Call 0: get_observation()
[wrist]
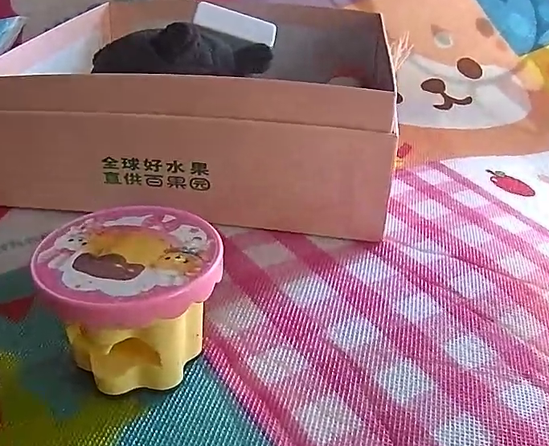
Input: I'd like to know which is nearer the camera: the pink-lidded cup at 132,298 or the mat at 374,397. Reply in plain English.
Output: Comparing the pink-lidded cup at 132,298 with the mat at 374,397, the nearer to the camera is the pink-lidded cup.
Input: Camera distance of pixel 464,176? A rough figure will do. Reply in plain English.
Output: Pixel 464,176 lies at roughly 0.33 m from the camera.
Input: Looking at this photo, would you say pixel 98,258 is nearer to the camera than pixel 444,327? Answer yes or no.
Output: yes
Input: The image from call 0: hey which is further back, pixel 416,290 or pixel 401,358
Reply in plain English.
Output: Of pixel 416,290 and pixel 401,358, the camera is farther from pixel 416,290.
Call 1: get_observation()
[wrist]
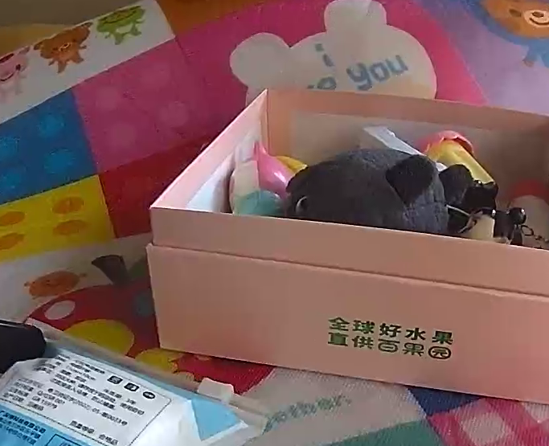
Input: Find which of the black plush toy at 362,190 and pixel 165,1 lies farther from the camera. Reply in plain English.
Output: Ranking the black plush toy at 362,190 and pixel 165,1 by depth, the farther comes out as pixel 165,1.
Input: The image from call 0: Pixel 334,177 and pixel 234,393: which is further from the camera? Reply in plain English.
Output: Comparing pixel 334,177 with pixel 234,393, the object at greater depth is pixel 334,177.
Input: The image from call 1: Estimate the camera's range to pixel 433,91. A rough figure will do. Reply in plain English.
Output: The camera depth at pixel 433,91 is 0.44 m.
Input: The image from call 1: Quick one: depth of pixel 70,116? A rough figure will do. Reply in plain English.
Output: As far as I can tell, pixel 70,116 is 0.47 m from the camera.
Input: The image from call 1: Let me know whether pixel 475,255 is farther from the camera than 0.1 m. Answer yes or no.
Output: yes
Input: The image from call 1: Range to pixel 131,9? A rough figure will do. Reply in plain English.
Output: The camera sees pixel 131,9 at a depth of 0.53 m.
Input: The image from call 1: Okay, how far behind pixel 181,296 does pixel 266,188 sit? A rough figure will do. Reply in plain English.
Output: The camera's distance to pixel 266,188 is greater than its distance to pixel 181,296 by 0.07 m.
